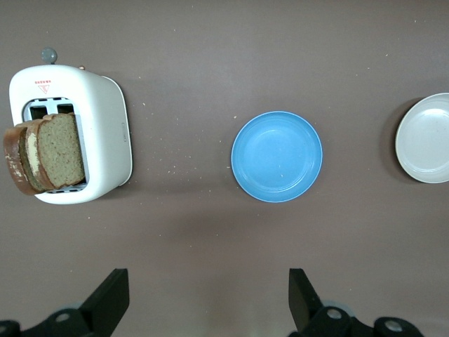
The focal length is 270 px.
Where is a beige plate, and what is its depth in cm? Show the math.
Pixel: (426, 138)
Edges: (421, 100), (421, 182)
Span in pixels = 182 - 100 = 82 px
True span ≈ 18.2 cm
Depth = focal length * true span / span in pixels = 270 * 18.2 / 82 = 59.9 cm
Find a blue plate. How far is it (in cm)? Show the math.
Pixel: (276, 156)
Edges: (231, 156), (322, 156)
Span in pixels = 322 - 231 = 91 px
True span ≈ 19.9 cm
Depth = focal length * true span / span in pixels = 270 * 19.9 / 91 = 59.0 cm
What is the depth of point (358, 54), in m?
0.57
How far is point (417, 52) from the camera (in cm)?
57.8
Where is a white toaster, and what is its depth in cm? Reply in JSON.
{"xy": [105, 133], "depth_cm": 45.8}
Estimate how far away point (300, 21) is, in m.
0.56
